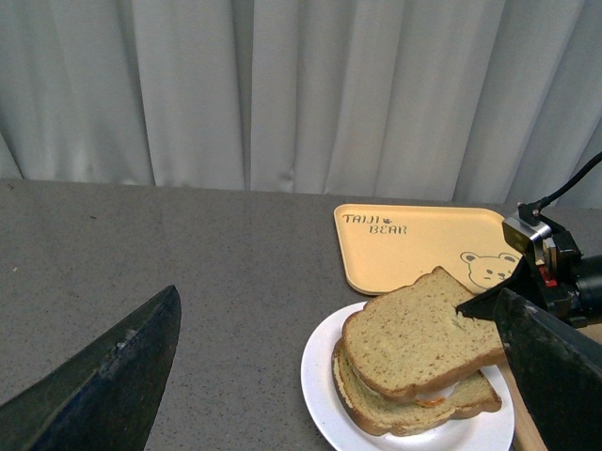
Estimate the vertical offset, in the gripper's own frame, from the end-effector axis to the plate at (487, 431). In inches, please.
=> Down 9.9 inches
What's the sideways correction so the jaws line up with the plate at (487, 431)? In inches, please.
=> Right 6.1 inches
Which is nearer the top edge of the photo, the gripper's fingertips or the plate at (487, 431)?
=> The gripper's fingertips
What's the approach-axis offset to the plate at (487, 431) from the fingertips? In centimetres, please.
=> 11.6 centimetres
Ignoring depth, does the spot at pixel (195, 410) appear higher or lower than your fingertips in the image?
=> Lower
